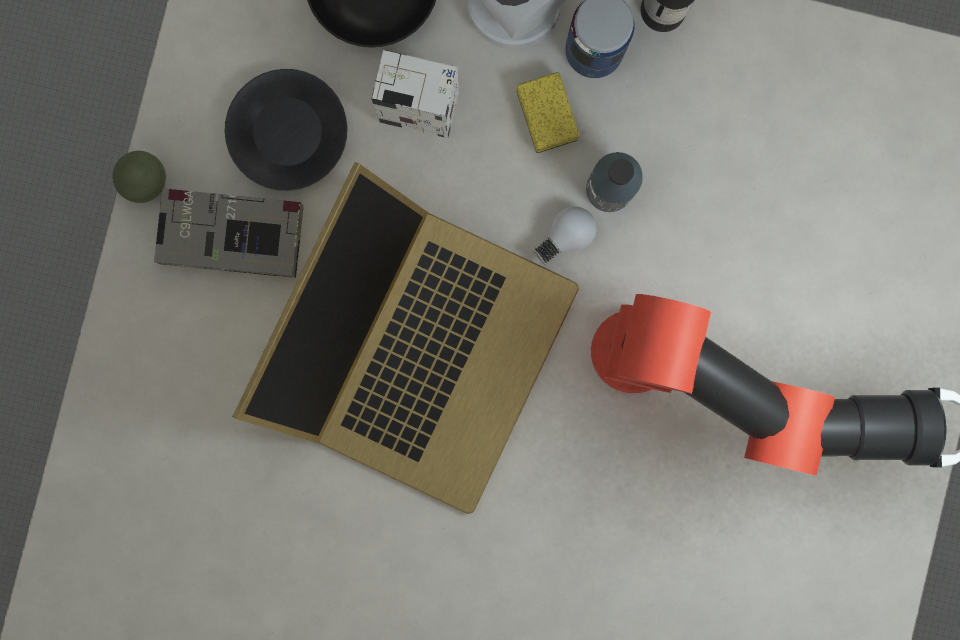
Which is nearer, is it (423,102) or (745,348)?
(423,102)

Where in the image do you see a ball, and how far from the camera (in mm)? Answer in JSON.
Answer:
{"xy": [139, 176], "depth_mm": 1812}

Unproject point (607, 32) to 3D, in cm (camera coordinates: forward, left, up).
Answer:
(173.7, -15.4, 34.6)

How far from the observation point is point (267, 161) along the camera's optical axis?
1874mm

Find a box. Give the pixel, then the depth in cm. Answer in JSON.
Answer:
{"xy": [229, 233], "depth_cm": 183.9}

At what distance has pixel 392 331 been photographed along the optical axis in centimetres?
185.8

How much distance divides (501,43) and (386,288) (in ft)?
1.146

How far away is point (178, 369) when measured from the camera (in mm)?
1868

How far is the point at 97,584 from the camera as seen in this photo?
73.04 inches

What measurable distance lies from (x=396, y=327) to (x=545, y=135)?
0.312 meters

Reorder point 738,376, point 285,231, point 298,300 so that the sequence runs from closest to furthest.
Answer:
point 738,376
point 298,300
point 285,231

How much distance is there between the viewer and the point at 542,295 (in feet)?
6.106

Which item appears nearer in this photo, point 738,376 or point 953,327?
point 738,376

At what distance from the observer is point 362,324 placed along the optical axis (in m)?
1.830

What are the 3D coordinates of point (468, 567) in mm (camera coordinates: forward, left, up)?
(1857, 15, -319)

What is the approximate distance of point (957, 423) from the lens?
1.867 metres

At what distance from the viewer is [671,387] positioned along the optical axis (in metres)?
1.491

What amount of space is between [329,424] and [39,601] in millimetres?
437

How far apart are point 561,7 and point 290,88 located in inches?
14.55
